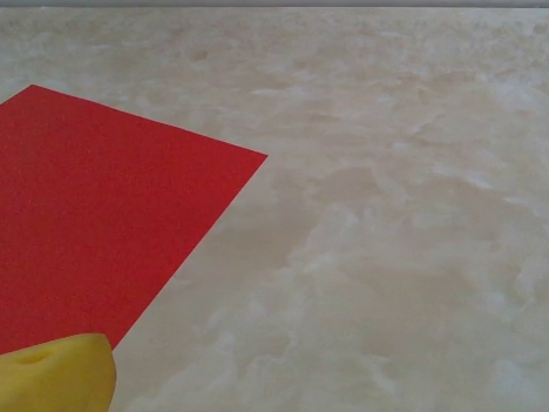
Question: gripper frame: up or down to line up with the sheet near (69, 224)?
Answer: Down.

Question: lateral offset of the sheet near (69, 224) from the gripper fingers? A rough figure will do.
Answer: 14 centimetres left.

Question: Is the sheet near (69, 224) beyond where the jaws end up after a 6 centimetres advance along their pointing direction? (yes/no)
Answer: Yes.

